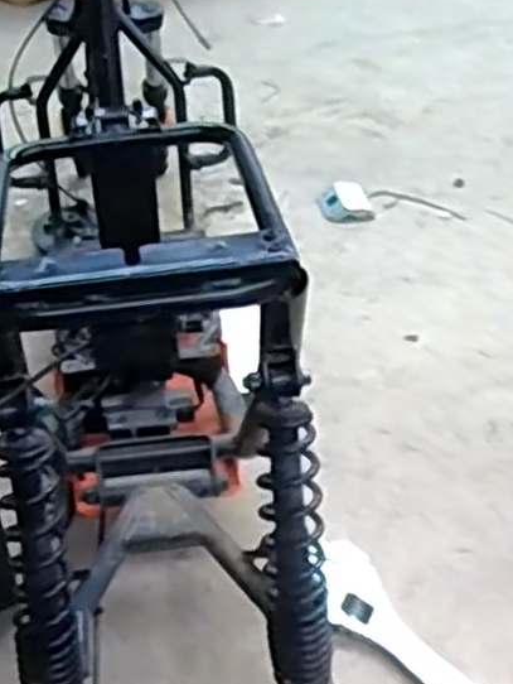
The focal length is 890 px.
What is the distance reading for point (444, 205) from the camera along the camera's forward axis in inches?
59.30

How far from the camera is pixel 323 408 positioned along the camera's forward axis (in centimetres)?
118.1

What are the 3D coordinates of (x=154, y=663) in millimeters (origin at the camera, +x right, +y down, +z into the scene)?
(-104, 320, 892)

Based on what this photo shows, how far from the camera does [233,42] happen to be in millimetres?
1870

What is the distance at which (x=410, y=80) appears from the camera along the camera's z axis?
182.7 cm

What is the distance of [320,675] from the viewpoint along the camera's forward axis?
27.24 inches

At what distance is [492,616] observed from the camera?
948 mm

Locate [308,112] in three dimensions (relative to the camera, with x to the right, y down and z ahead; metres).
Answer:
(0.093, -0.435, 1.705)

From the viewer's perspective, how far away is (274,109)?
171.8 cm

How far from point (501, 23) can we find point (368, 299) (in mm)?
1051

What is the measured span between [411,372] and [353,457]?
179 millimetres

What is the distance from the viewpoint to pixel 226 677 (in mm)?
886

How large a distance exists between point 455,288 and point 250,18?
945 mm

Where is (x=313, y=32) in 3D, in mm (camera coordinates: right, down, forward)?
(120, -686, 1984)

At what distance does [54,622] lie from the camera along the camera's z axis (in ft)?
2.097

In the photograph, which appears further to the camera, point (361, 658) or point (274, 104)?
point (274, 104)

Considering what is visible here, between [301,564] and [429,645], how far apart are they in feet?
1.013

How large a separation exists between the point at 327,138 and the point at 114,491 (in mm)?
989

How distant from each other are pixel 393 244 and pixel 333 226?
0.100 m
